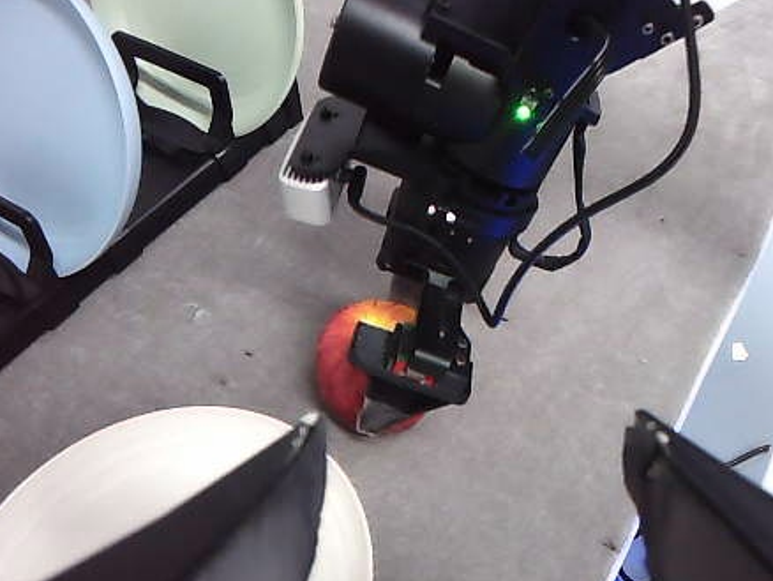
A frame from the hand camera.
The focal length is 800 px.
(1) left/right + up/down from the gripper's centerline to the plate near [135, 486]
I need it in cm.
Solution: 18.6 left, 18.6 down
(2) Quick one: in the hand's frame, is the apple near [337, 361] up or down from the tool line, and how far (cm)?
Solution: 12.4 down
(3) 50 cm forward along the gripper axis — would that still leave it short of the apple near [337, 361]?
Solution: No.
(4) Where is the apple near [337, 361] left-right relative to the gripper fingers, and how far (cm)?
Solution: 7.7 left
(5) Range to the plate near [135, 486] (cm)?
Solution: 43.5
